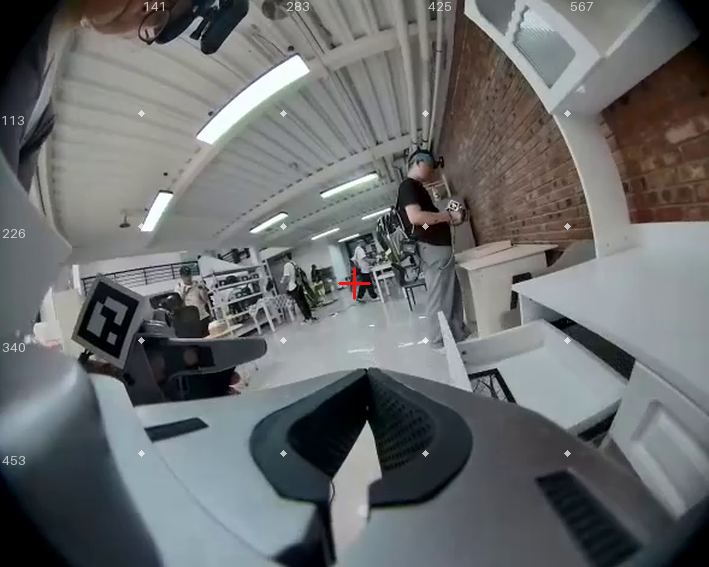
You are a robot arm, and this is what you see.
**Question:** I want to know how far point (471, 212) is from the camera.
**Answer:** 2.09 m

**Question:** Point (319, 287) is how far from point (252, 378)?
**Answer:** 2.74 m

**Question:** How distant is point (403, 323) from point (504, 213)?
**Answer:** 1.74 m

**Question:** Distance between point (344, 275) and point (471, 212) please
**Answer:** 3.17 m

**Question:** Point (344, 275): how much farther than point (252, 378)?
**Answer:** 2.57 m

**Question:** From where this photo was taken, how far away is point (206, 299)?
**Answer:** 3.65 m

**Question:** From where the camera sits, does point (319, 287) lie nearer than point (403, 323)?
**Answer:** nope

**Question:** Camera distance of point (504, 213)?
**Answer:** 1.27 m

